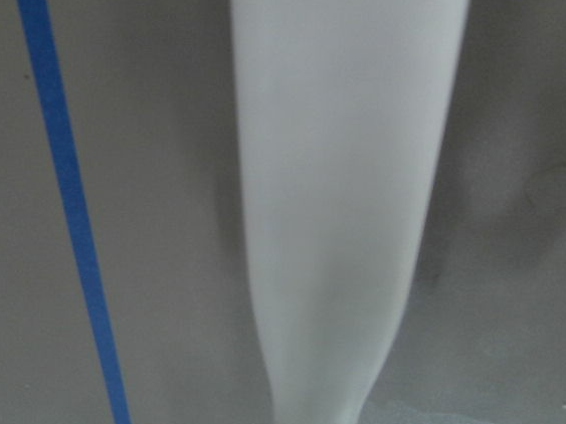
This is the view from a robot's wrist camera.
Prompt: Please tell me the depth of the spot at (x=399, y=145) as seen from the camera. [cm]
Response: 13.6 cm

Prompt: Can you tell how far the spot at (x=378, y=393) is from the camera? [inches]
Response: 7.9 in

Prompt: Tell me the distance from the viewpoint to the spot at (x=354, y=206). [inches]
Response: 5.8 in

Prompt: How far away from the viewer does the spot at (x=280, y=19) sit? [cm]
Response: 12.4 cm

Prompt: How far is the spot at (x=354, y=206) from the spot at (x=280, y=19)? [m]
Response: 0.059 m

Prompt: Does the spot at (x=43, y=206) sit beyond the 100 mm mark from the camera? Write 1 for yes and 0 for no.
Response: 1

